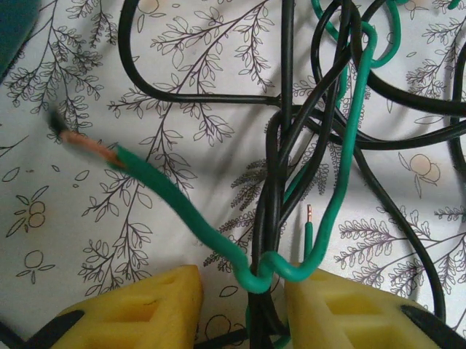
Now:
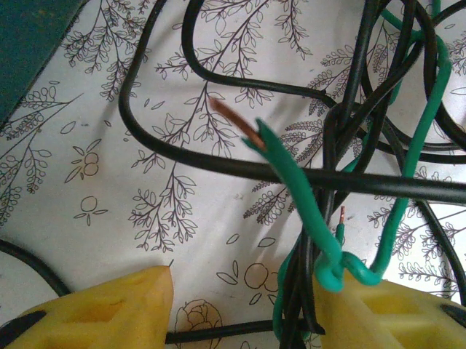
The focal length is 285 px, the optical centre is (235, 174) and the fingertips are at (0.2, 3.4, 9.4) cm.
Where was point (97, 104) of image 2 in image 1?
[43, 147]
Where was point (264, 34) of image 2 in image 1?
[224, 66]
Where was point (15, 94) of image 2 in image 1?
out of view
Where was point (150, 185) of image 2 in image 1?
[102, 235]
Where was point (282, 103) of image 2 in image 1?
[242, 136]
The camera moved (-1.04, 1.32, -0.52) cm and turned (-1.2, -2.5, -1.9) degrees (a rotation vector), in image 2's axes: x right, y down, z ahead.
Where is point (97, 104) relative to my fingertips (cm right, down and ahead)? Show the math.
In image 1: (43, 147)
Lens distortion: small
Corrected for the turn = (43, 147) rotated by (1.2, 2.5, 1.9) degrees = (61, 136)
Disparity in x = 61 − 97 = -36 px
Pixels from centre = 61 − 235 = -174 px
Depth = (focal length × move right − pixels from centre × move ahead) ÷ disparity = (285 × (-1.04) − (-174) × (-0.52)) ÷ (-36) = (-296.4 − 90.48) ÷ (-36) = -386.88 ÷ (-36) = 10.7 cm
Right of the camera = (x − centre x) × depth ÷ focal length = (97 − 235) × 10.7 ÷ 285 = -5.2 cm
Down from the camera = (y − centre y) × depth ÷ focal length = (104 − 174) × 10.7 ÷ 285 = -2.6 cm
Offset = (right, down, depth) − fingertips = (-5.2, -2.6, 10.7) − (0.2, 3.4, 9.4) = (-5.4, -6.0, 1.3) cm
Is that point where the fingertips would close? no
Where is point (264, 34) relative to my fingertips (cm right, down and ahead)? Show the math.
In image 1: (224, 66)
Lens distortion: small
Corrected for the turn = (224, 66) rotated by (1.2, 2.5, 1.9) degrees = (240, 59)
Disparity in y = 59 − 34 = 25 px
Pixels from centre = 59 − 174 = -115 px
Depth = (focal length × move down − pixels from centre × move ahead) ÷ disparity = (285 × 1.32 − (-115) × (-0.52)) ÷ 25 = (376.2 − 59.8) ÷ 25 = 316.4 ÷ 25 = 12.7 cm
Right of the camera = (x − centre x) × depth ÷ focal length = (264 − 235) × 12.7 ÷ 285 = 1.3 cm
Down from the camera = (y − centre y) × depth ÷ focal length = (34 − 174) × 12.7 ÷ 285 = -6.2 cm
Offset = (right, down, depth) − fingertips = (1.3, -6.2, 12.7) − (0.2, 3.4, 9.4) = (1.1, -9.6, 3.3) cm
Is that point where the fingertips would close? no
